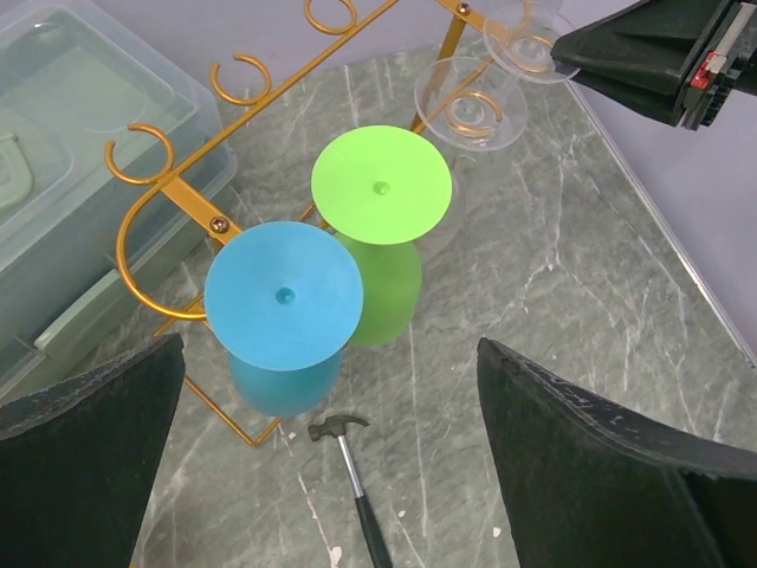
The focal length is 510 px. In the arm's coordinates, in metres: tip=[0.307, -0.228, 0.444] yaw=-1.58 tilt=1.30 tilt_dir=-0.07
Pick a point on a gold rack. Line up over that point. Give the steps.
Gold rack: at (167, 182)
Going straight down, the gripper lands at: (266, 462)
Offset right in the image ≈ -0.073 m
Offset up in the image ≈ 0.110 m
Image right, in the arm's axes = (cos(yaw), sin(yaw)) = (cos(-1.58), sin(-1.58)) = (-0.009, -1.000)
Image up, in the arm's axes = (-sin(yaw), cos(yaw)) = (1.000, -0.009)
Move = offset right × image right + offset up × image up = -0.073 × (-0.009, -1.000) + 0.110 × (1.000, -0.009) = (0.111, 0.072) m
Target = tip + move = (0.307, -0.228) + (0.111, 0.072) = (0.418, -0.156) m
Length of the move = √(0.111² + 0.072²) = 0.132 m
Lined up before moving (within 0.02 m)? 0.132 ≥ 0.02, so no
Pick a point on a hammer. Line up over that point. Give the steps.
Hammer: at (334, 425)
Going straight down, the gripper lands at: (266, 462)
Offset right in the image ≈ 0.069 m
Offset up in the image ≈ 0.039 m
Image right, in the arm's axes = (cos(yaw), sin(yaw)) = (cos(-1.58), sin(-1.58)) = (-0.009, -1.000)
Image up, in the arm's axes = (-sin(yaw), cos(yaw)) = (1.000, -0.009)
Move = offset right × image right + offset up × image up = 0.069 × (-0.009, -1.000) + 0.039 × (1.000, -0.009) = (0.038, -0.069) m
Target = tip + move = (0.307, -0.228) + (0.038, -0.069) = (0.345, -0.297) m
Length of the move = √(0.038² + (-0.069)²) = 0.079 m
Lined up before moving (within 0.02 m)? 0.079 ≥ 0.02, so no
